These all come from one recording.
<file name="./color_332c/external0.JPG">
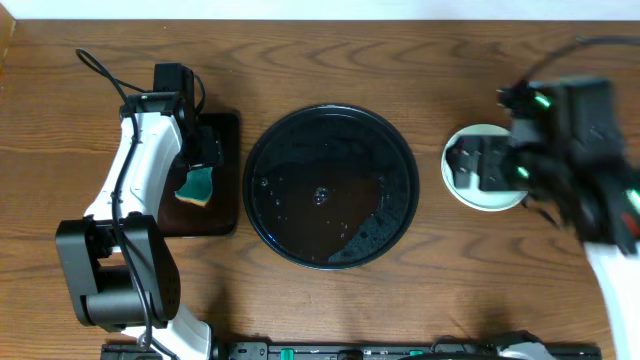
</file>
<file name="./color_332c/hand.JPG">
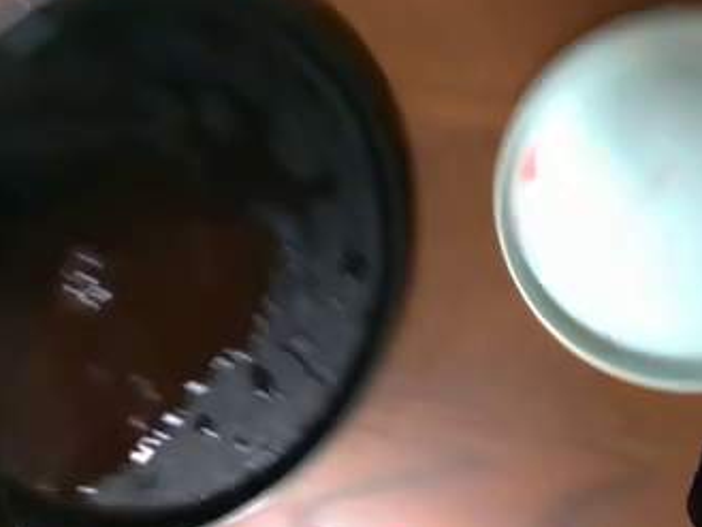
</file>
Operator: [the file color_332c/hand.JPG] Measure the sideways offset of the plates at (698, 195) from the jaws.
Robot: right by 19.1 centimeters
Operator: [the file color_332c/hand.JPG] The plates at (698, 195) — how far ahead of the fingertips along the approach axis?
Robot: 27.1 centimeters
